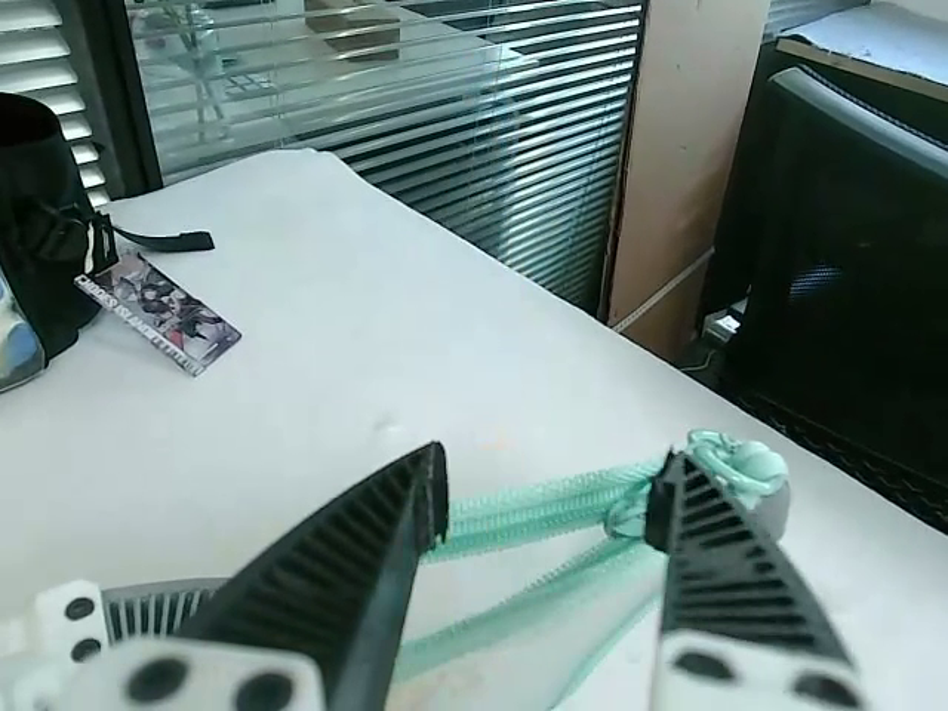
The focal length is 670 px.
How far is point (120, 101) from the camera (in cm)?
55.0
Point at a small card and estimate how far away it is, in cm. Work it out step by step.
Pixel: (134, 289)
Edges: (106, 269), (219, 356)
Size in the image = √((219 - 106)² + (356 - 269)²) = 143 px
Physical size ≈ 9.3 cm
Depth = focal length · physical size / size in the image = 670 · 9.3 / 143 = 43.6 cm
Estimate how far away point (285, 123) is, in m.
0.70
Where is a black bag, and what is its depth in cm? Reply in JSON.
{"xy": [57, 240], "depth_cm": 40.9}
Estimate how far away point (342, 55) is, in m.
0.70
